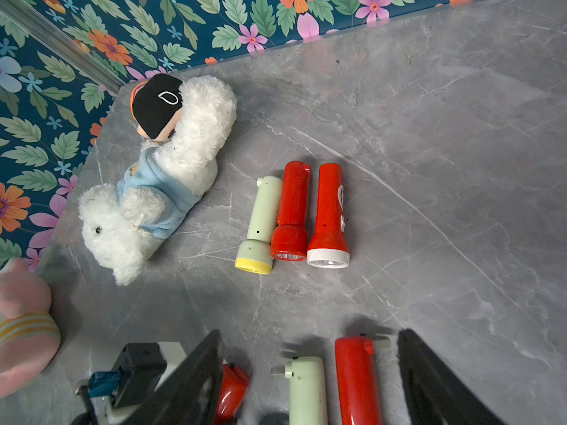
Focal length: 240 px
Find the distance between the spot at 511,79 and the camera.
10.2 inches

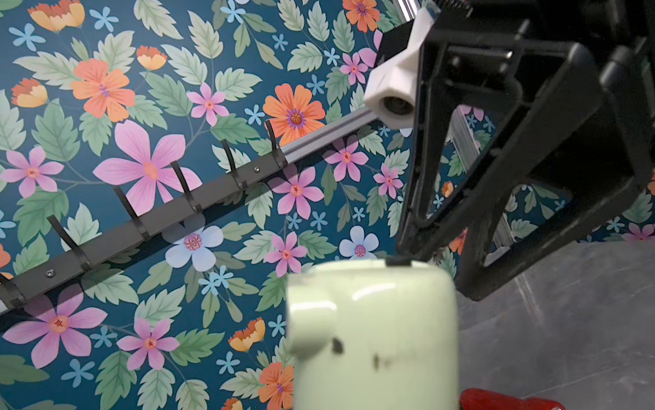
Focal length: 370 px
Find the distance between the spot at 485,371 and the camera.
18.9 inches

